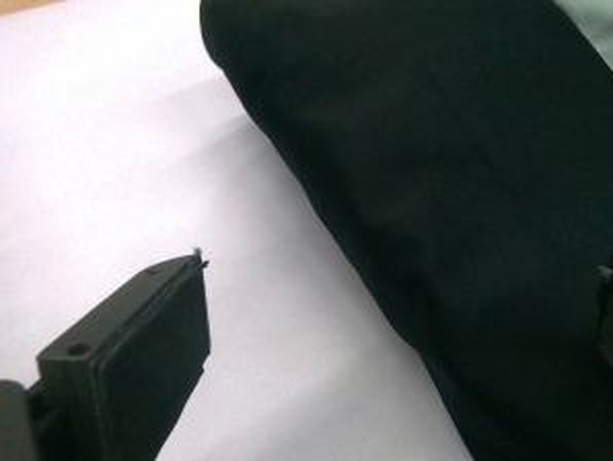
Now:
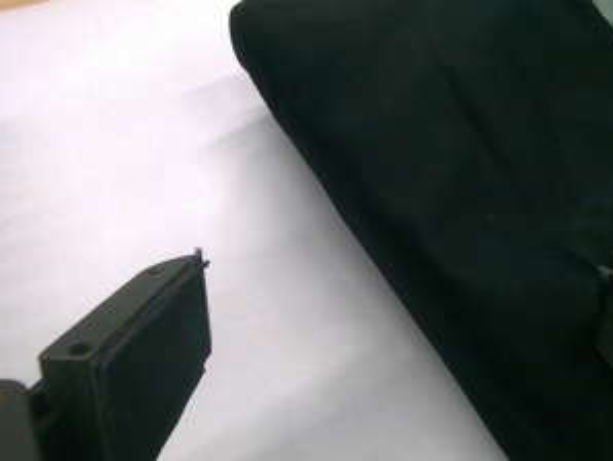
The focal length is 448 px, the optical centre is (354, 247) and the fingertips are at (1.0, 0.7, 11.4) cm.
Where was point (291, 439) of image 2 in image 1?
[279, 449]
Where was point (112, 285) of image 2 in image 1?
[84, 298]
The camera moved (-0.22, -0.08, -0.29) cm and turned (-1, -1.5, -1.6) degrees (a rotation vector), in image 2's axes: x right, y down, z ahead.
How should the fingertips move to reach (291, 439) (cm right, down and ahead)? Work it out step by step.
In image 1: (279, 449)
Lens distortion: small
Corrected for the turn = (279, 449) rotated by (1, 1.5, 1.6) degrees = (286, 437)
Parallax in x = 286 - 291 = -5 px, too small to triangulate
Depth by eye ≈ 12.6 cm
Right of the camera = (x - centre x) * depth / focal length = (291 - 354) * 12.6 / 448 = -1.8 cm
Down from the camera = (y - centre y) * depth / focal length = (439 - 247) * 12.6 / 448 = 5.4 cm
Offset = (right, down, depth) - fingertips = (-1.8, 5.4, 12.6) - (1.0, 0.7, 11.4) = (-2.8, 4.7, 1.2) cm
Would closing now pinch that exact spot? no
